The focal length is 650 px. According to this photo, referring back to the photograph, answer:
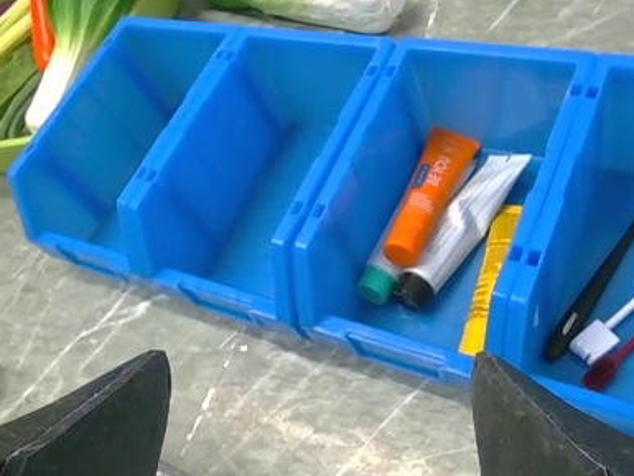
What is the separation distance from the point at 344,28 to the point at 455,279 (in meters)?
0.334

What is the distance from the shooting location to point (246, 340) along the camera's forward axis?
0.555 m

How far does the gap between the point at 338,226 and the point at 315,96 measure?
18.9 centimetres

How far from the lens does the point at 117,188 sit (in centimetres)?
69.9

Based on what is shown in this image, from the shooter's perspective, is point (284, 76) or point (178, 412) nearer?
point (178, 412)

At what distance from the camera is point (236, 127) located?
0.605 metres

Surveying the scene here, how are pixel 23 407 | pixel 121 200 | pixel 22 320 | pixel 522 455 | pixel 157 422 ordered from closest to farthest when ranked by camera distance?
pixel 522 455 < pixel 157 422 < pixel 121 200 < pixel 23 407 < pixel 22 320

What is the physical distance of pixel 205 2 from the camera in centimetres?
83.7

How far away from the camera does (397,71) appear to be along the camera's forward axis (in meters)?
0.512

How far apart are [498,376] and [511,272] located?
0.277 m

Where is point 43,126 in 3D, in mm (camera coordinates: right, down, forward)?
(-254, -103, 619)

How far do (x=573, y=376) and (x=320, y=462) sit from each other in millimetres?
195

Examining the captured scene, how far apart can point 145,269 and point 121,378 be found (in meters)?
0.440

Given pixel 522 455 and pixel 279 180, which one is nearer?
pixel 522 455

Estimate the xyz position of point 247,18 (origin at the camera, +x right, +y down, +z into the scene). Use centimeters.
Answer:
(-8.2, -26.0, 79.7)

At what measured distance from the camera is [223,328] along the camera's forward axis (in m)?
0.569

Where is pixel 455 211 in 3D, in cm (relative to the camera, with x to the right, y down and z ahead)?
(11.2, -2.1, 52.3)

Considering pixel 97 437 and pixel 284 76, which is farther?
pixel 284 76

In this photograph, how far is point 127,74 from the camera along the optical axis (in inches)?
26.89

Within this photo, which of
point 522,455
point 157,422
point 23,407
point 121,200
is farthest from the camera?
point 23,407

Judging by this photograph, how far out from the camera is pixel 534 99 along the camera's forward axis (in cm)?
50.0

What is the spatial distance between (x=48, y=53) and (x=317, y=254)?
1.562 feet

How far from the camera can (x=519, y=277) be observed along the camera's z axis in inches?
15.07
